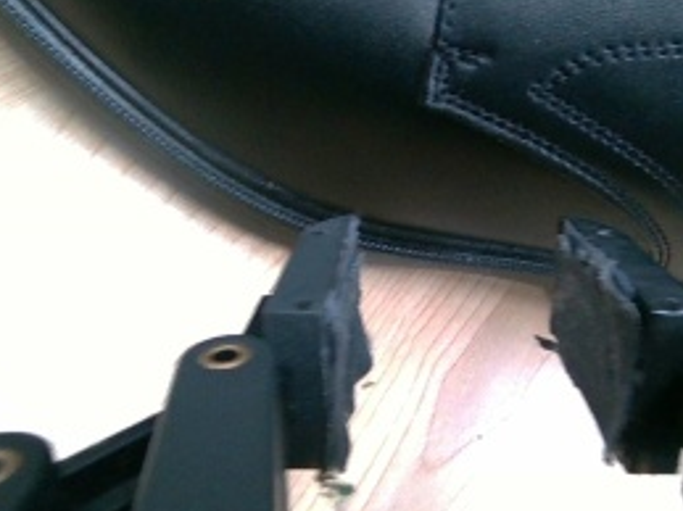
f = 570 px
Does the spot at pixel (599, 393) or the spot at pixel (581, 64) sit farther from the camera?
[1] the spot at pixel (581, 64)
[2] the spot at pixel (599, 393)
[1]

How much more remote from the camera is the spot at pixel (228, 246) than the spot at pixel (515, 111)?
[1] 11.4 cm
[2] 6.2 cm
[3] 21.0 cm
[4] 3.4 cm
[4]

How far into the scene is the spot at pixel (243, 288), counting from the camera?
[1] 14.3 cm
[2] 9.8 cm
[1]

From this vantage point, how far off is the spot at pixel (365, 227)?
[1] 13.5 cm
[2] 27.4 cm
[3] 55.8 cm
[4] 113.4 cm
[1]

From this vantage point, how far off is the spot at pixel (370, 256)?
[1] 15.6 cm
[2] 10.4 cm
[1]

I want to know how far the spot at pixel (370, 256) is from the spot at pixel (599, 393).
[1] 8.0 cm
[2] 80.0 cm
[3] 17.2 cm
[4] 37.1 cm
[1]

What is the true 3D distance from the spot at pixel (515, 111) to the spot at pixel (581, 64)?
1.5 cm

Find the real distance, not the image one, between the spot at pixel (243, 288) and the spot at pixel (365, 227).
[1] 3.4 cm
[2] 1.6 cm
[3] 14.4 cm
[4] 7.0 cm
[1]

